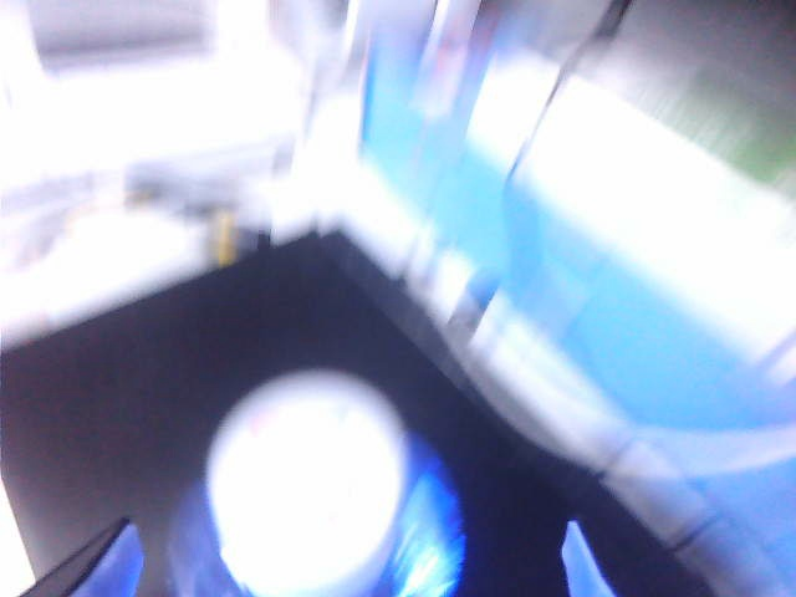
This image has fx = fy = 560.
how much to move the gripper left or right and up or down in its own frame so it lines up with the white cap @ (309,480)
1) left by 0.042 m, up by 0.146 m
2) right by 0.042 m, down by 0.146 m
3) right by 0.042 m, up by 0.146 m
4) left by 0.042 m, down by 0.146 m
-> 4) left by 0.042 m, down by 0.146 m
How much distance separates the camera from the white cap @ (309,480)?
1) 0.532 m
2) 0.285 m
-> 2) 0.285 m
